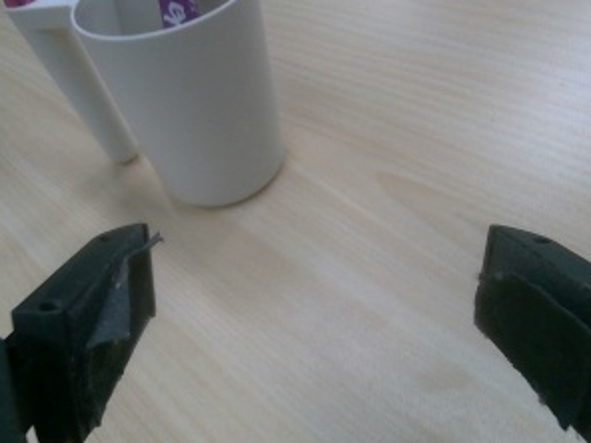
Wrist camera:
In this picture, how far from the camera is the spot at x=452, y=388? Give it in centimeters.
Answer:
15.8 cm
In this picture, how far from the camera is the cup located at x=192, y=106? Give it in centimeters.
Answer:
17.2 cm
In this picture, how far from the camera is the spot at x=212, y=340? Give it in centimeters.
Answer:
18.1 cm
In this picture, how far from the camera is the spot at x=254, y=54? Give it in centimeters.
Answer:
17.4 cm
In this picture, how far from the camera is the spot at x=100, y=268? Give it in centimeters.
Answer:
7.6 cm
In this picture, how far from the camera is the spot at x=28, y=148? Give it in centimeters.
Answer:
28.2 cm
